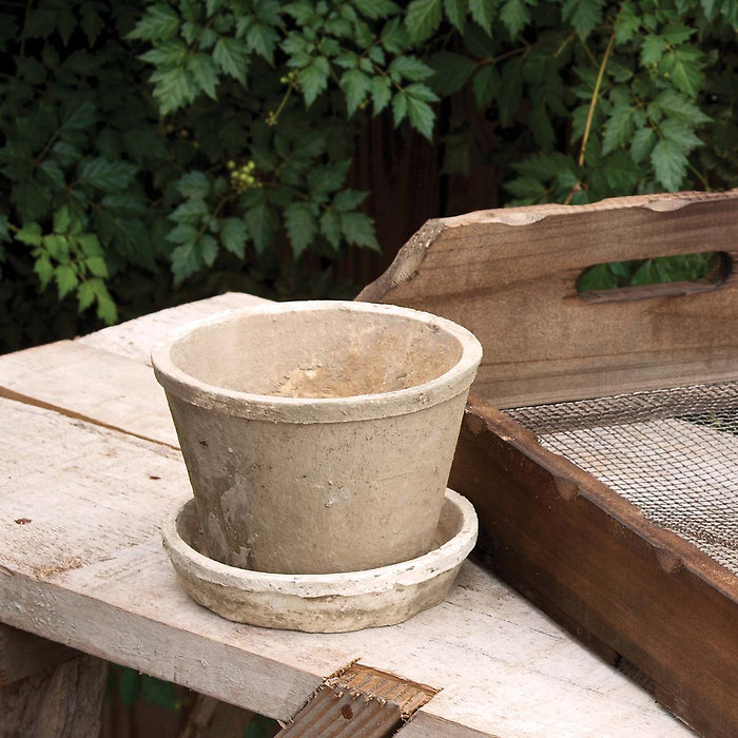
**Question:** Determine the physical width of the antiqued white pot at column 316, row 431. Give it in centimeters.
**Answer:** Approximately 15.7 centimeters.

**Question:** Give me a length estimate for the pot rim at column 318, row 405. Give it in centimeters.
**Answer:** Approximately 17.1 centimeters.

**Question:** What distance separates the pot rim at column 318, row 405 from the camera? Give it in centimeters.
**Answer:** Approximately 94.2 centimeters.

